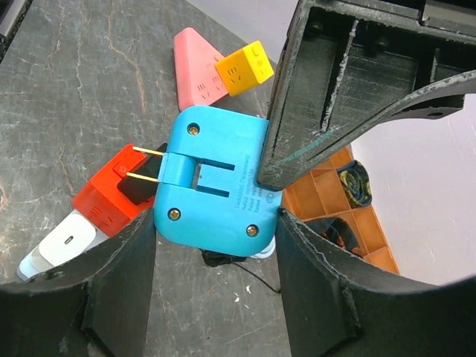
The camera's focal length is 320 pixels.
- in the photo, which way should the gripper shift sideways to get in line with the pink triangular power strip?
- left
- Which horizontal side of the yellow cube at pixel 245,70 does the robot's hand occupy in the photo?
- left
